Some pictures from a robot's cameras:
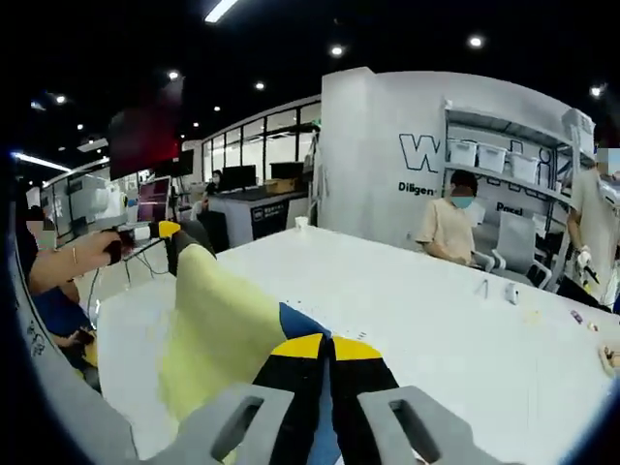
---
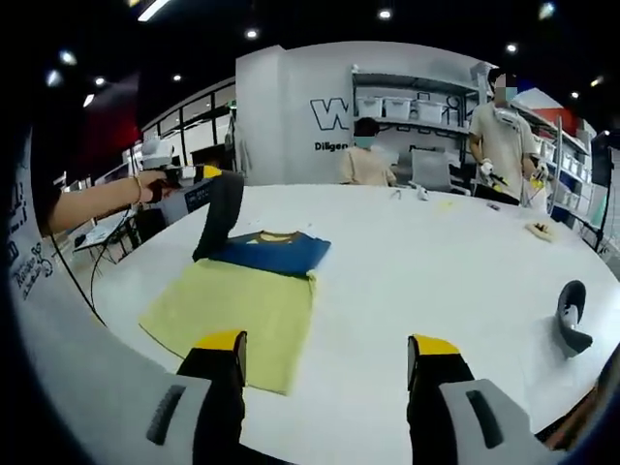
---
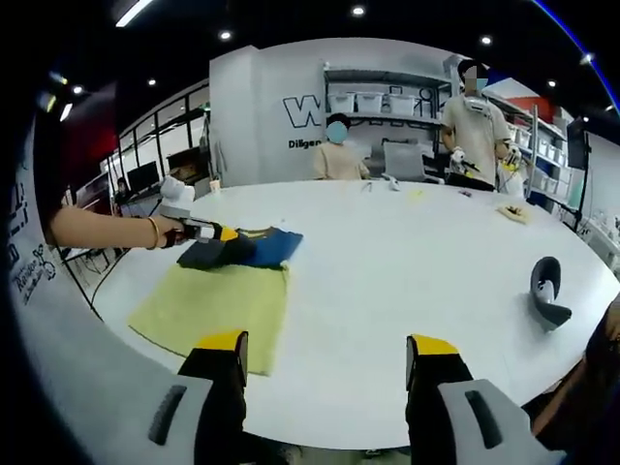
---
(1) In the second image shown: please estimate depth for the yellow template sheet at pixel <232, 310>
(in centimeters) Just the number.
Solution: 35
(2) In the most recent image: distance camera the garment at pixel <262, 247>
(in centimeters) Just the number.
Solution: 53
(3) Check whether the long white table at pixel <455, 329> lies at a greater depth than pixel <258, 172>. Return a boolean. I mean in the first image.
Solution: false
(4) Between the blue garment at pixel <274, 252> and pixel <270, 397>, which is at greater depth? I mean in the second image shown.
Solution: blue garment at pixel <274, 252>
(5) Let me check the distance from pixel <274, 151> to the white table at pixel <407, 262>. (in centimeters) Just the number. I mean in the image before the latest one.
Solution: 263
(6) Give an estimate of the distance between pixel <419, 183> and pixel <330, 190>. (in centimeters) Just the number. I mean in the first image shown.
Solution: 119
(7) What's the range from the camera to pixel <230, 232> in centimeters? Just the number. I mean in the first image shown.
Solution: 262
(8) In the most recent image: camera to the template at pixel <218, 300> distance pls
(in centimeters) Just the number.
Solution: 37
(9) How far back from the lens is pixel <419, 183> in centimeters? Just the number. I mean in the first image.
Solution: 225
